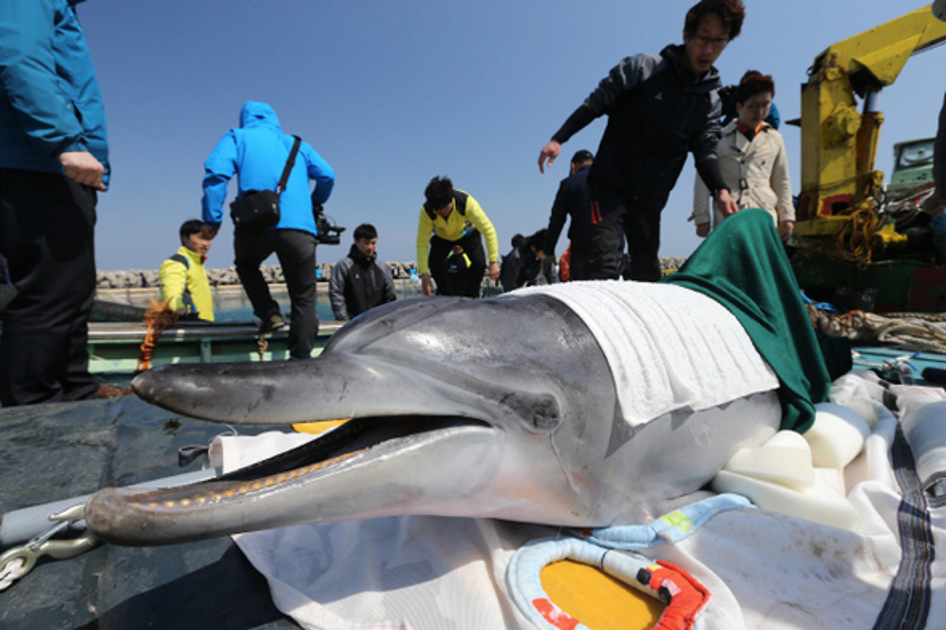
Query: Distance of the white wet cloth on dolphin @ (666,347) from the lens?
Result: 94.5 cm
